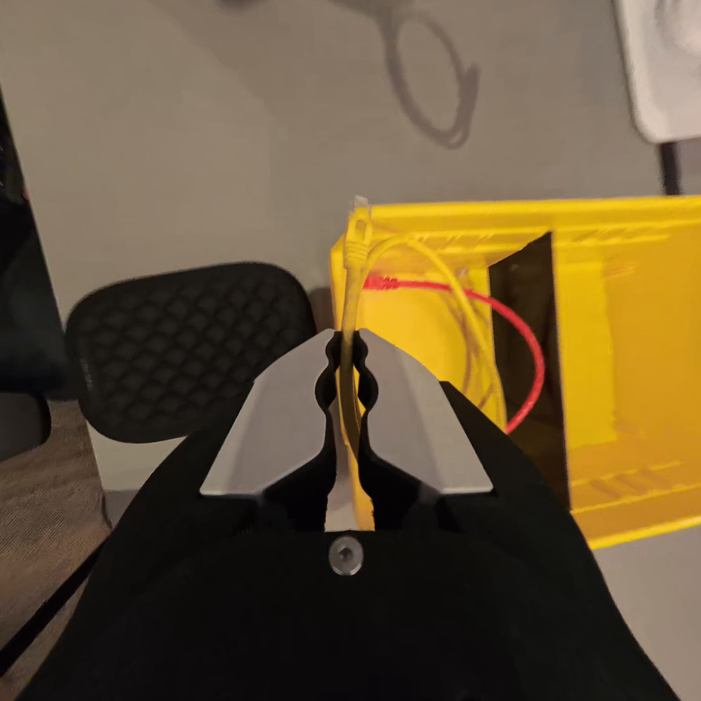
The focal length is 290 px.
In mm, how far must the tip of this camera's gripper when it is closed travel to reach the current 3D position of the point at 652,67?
442

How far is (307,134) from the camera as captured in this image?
0.837ft

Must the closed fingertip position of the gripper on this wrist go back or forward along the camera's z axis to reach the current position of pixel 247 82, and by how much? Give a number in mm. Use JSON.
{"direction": "forward", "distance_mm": 102}

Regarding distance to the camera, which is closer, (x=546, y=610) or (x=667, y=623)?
(x=546, y=610)

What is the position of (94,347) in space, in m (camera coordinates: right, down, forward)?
(-0.188, -0.002, 0.217)

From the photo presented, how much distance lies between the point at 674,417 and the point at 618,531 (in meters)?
0.131

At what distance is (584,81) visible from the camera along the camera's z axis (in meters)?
0.293

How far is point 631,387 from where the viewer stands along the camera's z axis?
28.0 cm

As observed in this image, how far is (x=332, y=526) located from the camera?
26.4cm

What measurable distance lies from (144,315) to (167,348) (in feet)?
0.097

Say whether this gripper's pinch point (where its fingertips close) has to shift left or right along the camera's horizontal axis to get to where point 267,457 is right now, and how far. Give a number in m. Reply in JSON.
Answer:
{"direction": "left", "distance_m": 0.019}

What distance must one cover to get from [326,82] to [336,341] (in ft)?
0.871

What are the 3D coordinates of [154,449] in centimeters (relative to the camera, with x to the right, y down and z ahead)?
(-16.0, 8.1, 24.0)

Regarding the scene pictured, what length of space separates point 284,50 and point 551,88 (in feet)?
0.838

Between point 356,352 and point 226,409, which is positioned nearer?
point 226,409

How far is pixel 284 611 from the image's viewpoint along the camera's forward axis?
4.4 cm

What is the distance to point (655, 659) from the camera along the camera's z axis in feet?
1.060

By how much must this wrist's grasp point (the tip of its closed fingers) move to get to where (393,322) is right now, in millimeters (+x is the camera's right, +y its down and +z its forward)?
(40, -18, 122)

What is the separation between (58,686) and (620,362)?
0.395m

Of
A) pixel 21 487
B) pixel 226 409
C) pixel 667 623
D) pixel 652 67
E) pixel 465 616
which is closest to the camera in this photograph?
pixel 465 616

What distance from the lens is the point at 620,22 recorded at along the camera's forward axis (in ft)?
0.971

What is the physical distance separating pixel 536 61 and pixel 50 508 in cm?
137.5

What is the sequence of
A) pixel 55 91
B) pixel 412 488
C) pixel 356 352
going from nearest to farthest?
pixel 412 488 → pixel 356 352 → pixel 55 91

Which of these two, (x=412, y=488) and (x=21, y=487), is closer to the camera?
(x=412, y=488)

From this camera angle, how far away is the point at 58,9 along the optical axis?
8.87 inches

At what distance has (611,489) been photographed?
0.752 feet

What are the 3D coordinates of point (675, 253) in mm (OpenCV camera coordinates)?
(266, -79, 241)
